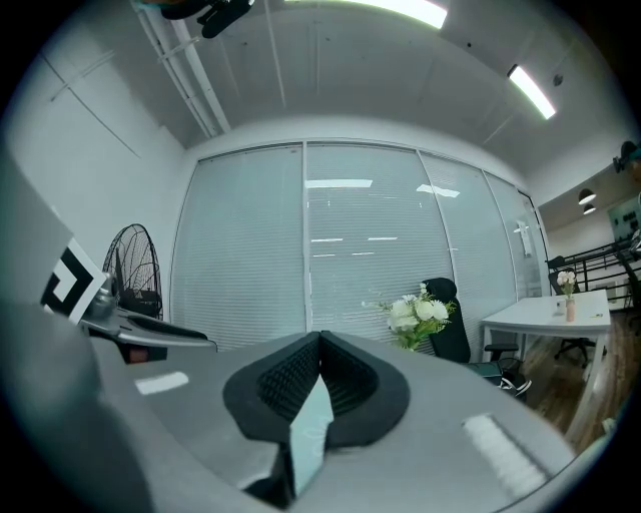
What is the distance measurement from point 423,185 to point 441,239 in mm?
491

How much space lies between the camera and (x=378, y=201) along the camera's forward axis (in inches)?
40.32

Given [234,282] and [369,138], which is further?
[369,138]

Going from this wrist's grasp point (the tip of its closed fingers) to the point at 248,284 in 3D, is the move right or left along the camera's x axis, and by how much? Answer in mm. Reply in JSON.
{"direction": "left", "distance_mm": 445}

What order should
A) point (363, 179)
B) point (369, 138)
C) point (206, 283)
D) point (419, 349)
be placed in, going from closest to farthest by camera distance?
point (419, 349)
point (206, 283)
point (363, 179)
point (369, 138)

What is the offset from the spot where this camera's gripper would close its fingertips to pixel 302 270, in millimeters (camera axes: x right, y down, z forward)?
(-100, 25, 815)

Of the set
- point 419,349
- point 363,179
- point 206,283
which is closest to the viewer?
point 419,349

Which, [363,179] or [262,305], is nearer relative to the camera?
[262,305]

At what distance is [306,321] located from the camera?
85.1 cm

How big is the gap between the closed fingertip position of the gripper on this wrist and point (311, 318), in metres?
0.808

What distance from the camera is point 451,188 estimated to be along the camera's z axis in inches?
43.13

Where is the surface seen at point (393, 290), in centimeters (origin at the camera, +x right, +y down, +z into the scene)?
(46.0, 20.7, 89.2)

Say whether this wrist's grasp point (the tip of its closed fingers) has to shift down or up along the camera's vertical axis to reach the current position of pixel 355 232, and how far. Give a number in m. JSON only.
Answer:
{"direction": "up", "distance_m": 0.213}

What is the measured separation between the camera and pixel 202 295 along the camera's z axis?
0.874m

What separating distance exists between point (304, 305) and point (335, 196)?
2.477ft

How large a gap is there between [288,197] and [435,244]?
1127mm

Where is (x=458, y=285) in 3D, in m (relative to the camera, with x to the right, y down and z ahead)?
(1.039, 0.209, 0.899)

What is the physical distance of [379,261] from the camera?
0.931 m

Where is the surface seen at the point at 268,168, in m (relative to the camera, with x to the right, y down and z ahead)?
(-0.416, -0.717, 1.088)

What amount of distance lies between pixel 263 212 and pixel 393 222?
910 millimetres

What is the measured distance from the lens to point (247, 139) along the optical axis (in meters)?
1.163

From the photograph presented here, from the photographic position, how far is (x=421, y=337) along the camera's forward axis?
0.315 m

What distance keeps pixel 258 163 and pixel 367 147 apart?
957 millimetres

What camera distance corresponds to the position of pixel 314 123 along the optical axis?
1.218 m

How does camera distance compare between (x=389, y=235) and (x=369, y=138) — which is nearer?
(x=389, y=235)

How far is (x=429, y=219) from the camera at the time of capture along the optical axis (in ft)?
3.301

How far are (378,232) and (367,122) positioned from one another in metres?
1.294
